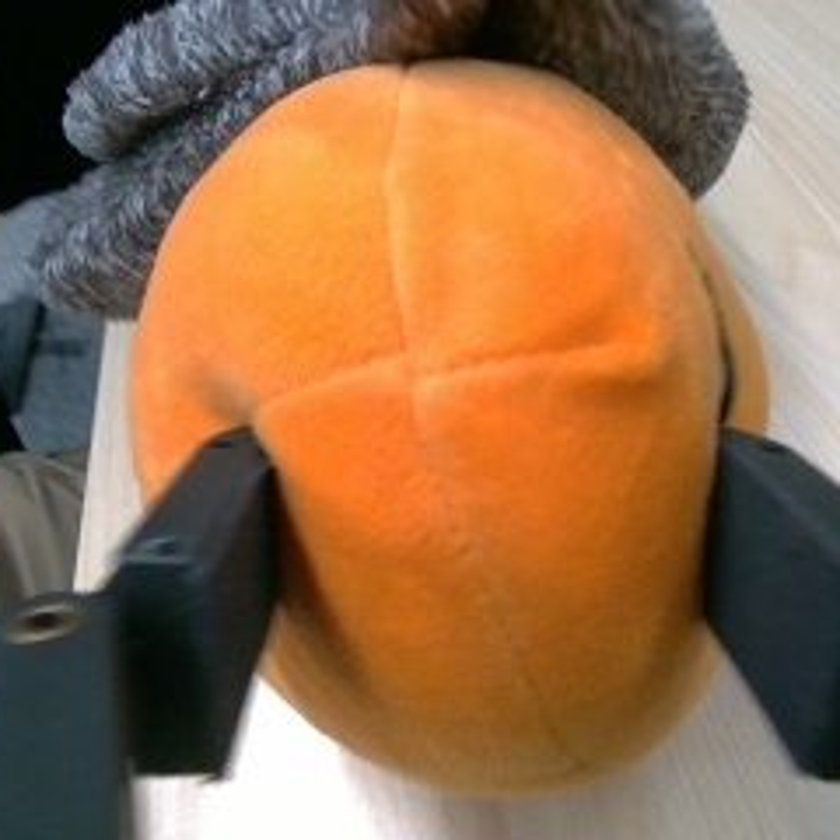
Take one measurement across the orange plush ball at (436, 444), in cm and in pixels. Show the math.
Real size ~ 9.0 cm
Opposite edges: (375, 758), (511, 68)
Size in the image = sqrt((511 - 375)**2 + (758 - 68)**2) = 703 px
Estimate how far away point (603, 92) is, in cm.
14.1
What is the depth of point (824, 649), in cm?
7.3
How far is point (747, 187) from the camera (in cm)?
28.2
